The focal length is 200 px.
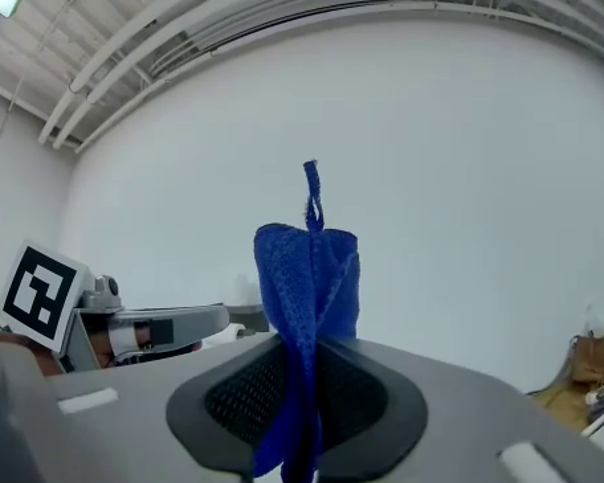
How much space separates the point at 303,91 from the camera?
2.133 feet

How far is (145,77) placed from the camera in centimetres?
89.1

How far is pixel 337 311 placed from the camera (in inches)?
4.13

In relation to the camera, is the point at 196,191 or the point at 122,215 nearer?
the point at 196,191

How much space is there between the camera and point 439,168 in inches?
20.31

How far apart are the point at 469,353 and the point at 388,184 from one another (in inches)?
22.84

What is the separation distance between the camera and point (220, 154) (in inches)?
28.55

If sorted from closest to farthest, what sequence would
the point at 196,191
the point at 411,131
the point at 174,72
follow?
the point at 411,131 → the point at 196,191 → the point at 174,72

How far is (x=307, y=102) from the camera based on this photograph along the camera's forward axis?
25.26 inches

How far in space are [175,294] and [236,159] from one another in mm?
594

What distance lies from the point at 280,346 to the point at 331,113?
729 mm

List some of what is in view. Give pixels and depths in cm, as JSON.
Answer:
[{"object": "cloth", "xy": [305, 281], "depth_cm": 10.1}]

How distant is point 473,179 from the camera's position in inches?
19.11

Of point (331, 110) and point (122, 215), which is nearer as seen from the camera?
point (331, 110)

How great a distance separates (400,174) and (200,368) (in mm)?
637

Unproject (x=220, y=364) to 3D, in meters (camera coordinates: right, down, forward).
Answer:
(-0.031, 0.048, 0.068)

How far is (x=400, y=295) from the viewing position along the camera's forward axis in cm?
53.1

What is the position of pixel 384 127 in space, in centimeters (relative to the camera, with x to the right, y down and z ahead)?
(26.9, -36.7, 56.5)
